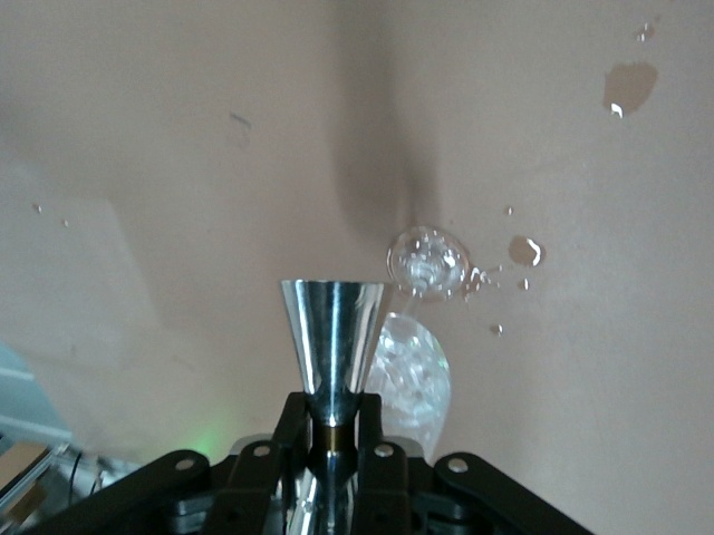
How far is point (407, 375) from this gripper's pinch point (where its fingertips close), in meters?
0.094

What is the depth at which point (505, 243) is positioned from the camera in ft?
1.093

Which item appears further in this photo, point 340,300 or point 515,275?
point 515,275

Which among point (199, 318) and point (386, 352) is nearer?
point (386, 352)

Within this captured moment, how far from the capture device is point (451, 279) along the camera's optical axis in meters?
0.363

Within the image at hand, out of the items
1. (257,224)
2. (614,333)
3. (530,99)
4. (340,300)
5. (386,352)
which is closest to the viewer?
(340,300)

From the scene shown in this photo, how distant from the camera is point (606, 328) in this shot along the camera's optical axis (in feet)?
1.130

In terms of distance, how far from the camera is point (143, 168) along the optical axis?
0.401 metres

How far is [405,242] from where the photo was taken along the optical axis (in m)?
0.359

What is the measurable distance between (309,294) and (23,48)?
1.368 feet

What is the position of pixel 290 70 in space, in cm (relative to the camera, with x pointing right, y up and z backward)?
(-5.1, 14.7, -31.5)

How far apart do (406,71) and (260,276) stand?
0.236 metres

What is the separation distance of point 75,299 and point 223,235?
0.270 m

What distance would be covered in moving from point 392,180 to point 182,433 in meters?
0.523

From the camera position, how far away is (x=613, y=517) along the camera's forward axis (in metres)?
0.455

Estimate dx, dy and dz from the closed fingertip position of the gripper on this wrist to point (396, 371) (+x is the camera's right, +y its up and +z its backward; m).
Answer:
(0.031, 0.004, -0.087)

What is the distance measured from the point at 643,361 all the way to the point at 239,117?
38.3 cm

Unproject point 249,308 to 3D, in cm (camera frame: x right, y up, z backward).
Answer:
(-11.7, -3.8, -45.6)

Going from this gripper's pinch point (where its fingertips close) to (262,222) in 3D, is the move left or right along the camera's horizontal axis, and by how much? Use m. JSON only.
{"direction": "left", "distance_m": 0.079}

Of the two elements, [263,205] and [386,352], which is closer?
[386,352]

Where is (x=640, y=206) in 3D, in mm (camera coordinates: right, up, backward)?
(190, 44, -290)

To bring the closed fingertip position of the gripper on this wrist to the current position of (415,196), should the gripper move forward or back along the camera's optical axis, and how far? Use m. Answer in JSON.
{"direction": "forward", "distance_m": 0.172}

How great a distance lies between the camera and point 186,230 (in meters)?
0.425

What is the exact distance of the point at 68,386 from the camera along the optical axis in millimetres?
670

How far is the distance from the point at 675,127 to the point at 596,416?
257 millimetres

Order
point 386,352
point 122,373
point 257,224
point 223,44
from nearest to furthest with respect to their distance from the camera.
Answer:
point 386,352 < point 223,44 < point 257,224 < point 122,373

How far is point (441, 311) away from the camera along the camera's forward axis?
38.5 cm
